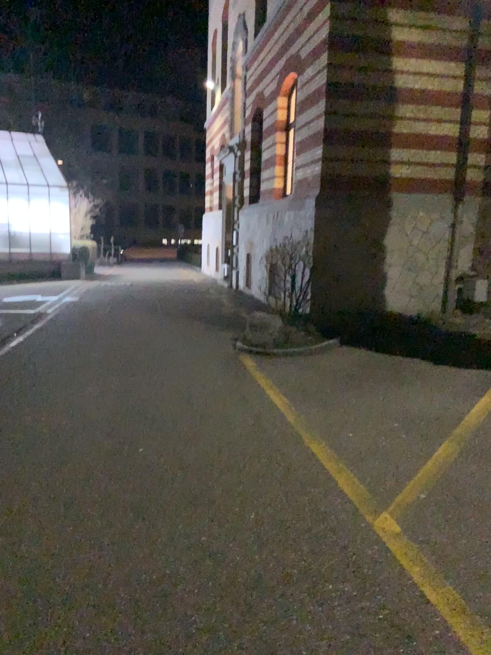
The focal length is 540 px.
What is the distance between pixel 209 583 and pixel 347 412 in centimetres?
265

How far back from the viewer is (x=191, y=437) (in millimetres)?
4328

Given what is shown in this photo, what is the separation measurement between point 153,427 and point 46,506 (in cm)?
141

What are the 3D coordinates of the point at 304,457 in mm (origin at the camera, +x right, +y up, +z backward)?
(428, -984, -3885)

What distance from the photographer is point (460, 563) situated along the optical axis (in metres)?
2.62

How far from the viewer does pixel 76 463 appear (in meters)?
3.84

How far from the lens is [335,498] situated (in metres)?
3.28

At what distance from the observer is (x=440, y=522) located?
303cm

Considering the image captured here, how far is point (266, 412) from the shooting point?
16.3 feet

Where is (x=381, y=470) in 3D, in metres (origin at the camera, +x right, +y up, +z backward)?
(0.93, -1.02, -3.68)

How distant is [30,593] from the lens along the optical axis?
242cm

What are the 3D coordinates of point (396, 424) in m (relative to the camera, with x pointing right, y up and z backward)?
(1.27, -0.87, -4.53)

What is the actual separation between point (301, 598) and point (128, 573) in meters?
0.82

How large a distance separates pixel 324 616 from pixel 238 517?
0.91m

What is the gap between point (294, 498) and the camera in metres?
3.29

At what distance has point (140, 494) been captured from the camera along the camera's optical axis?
337cm
